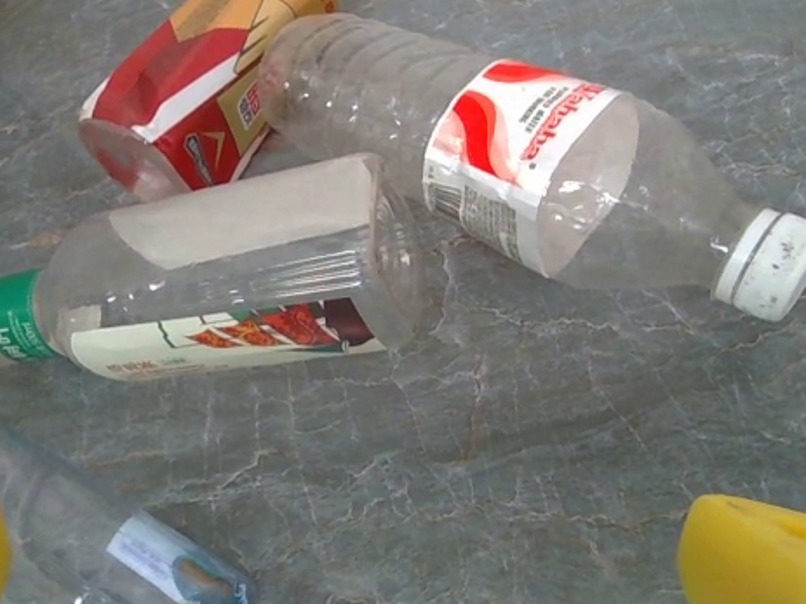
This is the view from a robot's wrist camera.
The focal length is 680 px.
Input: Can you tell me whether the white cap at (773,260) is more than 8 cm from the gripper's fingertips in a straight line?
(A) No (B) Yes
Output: (B)
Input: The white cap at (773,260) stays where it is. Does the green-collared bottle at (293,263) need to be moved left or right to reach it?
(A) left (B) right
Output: (B)
